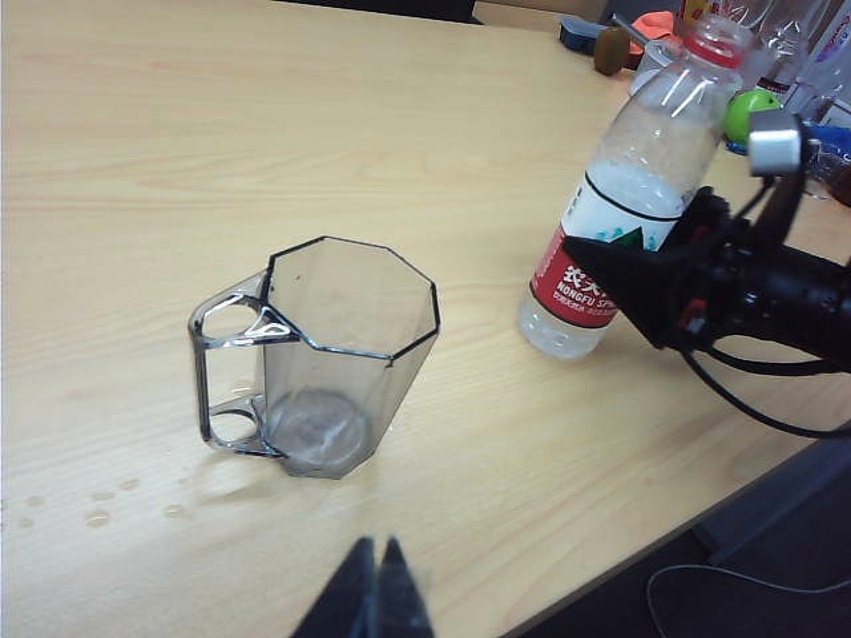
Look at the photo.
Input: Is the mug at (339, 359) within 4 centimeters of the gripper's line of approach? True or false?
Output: False
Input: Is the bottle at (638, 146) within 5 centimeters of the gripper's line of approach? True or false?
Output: False
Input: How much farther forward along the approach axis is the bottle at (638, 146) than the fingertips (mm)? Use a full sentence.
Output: To be level with the bottle at (638, 146), the gripper must still advance 289 millimeters.
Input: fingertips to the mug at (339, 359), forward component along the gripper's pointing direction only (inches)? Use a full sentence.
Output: For the fingertips to be even with the mug at (339, 359), the arm must advance 5.7 inches.
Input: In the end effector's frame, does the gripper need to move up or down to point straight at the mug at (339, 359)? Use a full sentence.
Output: In the gripper frame, the vertical direction toward the mug at (339, 359) is down.
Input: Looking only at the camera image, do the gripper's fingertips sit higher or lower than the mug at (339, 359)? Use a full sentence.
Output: In the camera image, the gripper's fingertips appear lower than the mug at (339, 359).
